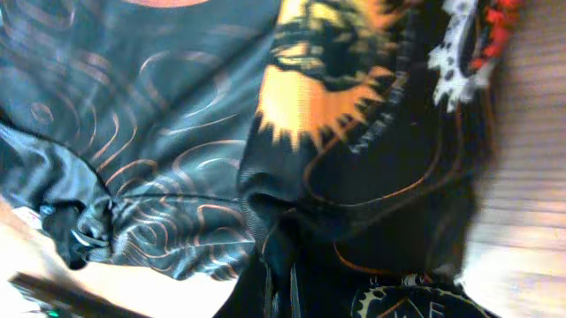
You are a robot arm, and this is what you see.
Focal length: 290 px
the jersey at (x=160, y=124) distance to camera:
18.8 centimeters
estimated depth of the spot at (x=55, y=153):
24.6 centimeters
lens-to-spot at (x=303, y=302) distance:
6.2 centimeters
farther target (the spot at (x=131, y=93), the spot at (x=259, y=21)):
The spot at (x=131, y=93)
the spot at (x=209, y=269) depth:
26.1 centimeters
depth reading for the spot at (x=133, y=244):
29.1 centimeters
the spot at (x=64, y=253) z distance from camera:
29.8 centimeters
